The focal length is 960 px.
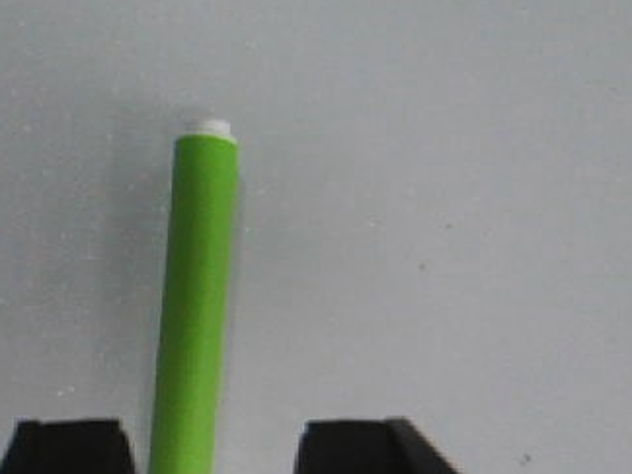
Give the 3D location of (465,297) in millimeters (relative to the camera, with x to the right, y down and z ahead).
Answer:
(38, 16, 255)

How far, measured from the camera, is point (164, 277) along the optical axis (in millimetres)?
236

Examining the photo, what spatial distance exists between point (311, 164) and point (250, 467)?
7.8cm

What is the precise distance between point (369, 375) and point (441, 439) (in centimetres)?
2.4

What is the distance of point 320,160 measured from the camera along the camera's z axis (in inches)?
9.90

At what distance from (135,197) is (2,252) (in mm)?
36

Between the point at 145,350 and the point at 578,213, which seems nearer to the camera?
the point at 145,350

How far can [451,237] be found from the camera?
0.256 m

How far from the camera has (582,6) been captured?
0.272 m

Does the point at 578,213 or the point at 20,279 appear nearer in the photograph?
the point at 20,279

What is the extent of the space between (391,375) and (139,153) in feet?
0.280

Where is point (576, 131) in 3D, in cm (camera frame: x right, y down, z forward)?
(6.8, -2.8, 26.7)

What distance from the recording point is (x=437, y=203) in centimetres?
25.7

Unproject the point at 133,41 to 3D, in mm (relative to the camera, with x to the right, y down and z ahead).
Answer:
(-47, -50, 245)

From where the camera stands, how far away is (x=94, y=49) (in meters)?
0.242

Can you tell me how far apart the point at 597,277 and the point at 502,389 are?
3.9cm

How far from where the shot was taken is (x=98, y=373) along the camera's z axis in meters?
0.233

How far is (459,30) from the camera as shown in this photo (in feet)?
0.866

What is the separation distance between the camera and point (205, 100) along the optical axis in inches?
9.72

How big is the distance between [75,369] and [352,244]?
7.7cm

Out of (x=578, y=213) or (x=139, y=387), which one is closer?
(x=139, y=387)
